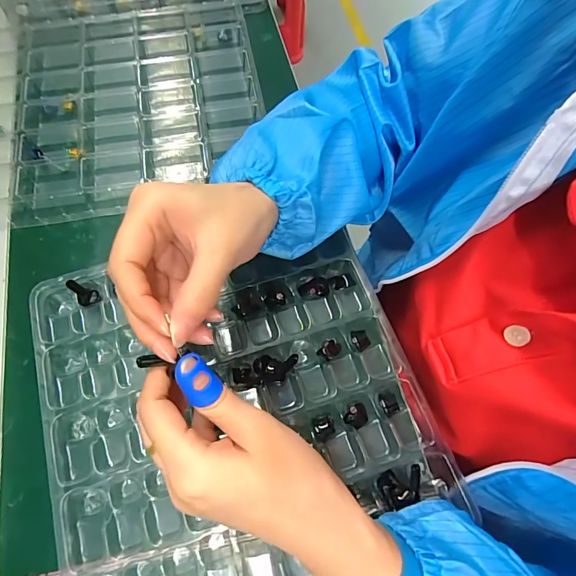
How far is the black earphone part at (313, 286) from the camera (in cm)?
29.5
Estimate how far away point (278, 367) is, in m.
0.265
